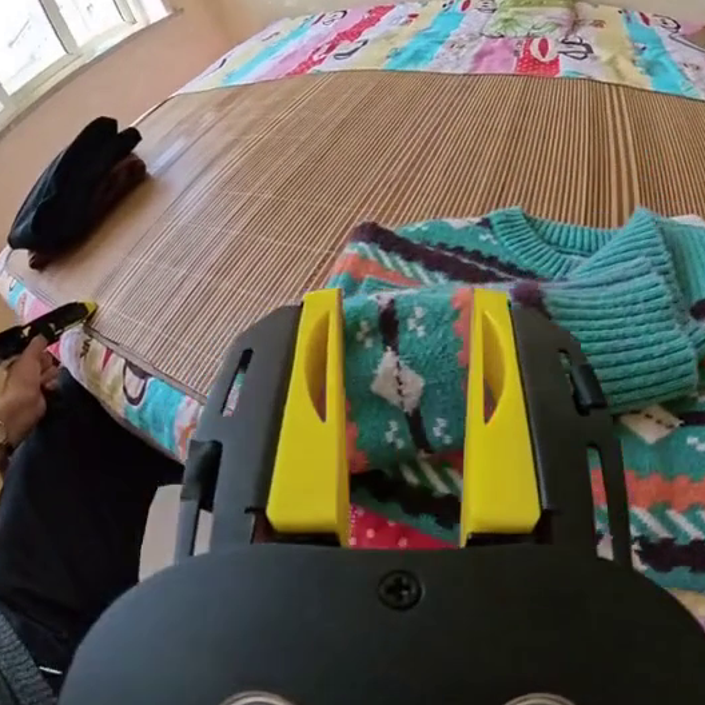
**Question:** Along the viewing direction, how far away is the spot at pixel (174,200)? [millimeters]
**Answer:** Roughly 693mm from the viewpoint.

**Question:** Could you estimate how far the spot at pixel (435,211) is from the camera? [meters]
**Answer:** 0.484m.

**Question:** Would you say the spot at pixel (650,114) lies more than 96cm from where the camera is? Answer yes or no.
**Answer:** no

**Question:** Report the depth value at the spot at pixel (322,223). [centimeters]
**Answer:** I'd say 52.6cm.

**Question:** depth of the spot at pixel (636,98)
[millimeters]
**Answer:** Depth: 514mm.

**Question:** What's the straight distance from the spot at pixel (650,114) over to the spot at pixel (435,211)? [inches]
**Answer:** Around 20.8in, point to point.

